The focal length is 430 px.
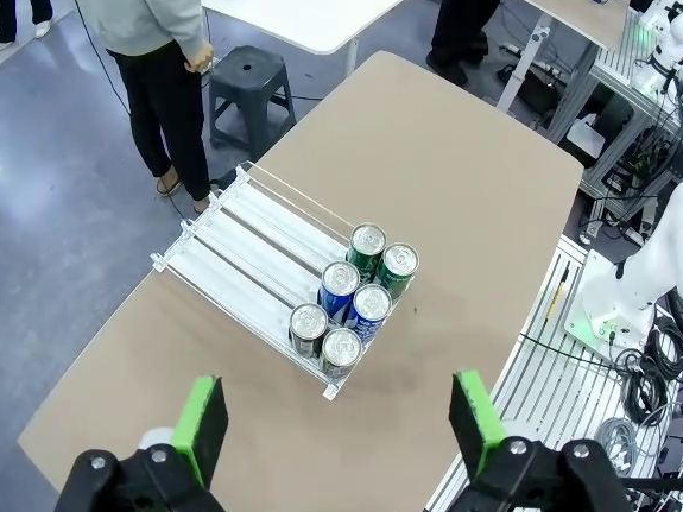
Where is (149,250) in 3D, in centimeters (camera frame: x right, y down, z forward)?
(-80.8, -2.3, 167.5)

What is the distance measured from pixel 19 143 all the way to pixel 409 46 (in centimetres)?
241.8

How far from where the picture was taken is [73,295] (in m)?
1.543

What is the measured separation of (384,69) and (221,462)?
91.8 centimetres

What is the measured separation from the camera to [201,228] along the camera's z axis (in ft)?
2.425

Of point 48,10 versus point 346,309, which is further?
point 48,10

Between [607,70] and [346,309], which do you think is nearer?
[346,309]

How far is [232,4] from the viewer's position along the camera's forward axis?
1078mm

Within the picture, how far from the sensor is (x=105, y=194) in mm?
1767

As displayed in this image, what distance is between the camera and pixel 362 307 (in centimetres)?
56.3

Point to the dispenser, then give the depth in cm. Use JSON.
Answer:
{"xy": [254, 251], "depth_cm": 73.3}

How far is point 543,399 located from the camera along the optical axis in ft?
2.632

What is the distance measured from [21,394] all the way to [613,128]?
3074 mm

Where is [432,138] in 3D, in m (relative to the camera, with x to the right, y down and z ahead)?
(0.200, -0.256, 0.895)

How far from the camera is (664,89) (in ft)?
4.245

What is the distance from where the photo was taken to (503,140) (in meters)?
0.920

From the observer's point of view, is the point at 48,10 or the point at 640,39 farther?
the point at 48,10

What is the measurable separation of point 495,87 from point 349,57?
1423mm
